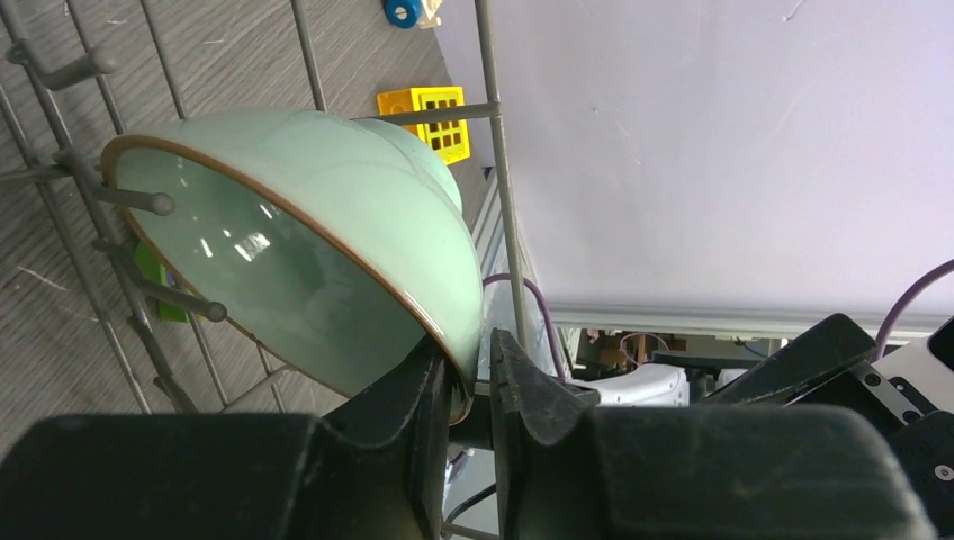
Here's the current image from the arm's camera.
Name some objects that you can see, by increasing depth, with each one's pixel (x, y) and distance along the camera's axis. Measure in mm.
1. green toy block: [151, 268], 206 mm
2. yellow toy block: [450, 140], 419 mm

